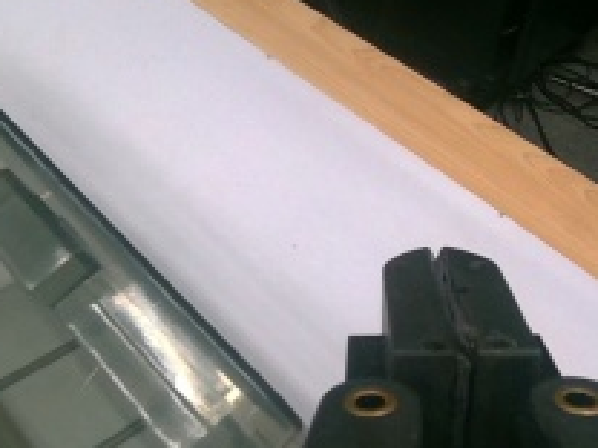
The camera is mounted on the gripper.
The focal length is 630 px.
farther from viewpoint the point at (323, 446) vs the point at (271, 317) ... point at (271, 317)
range to the point at (590, 38) (inches) ... 75
the point at (349, 4) z-depth (inches) ... 64
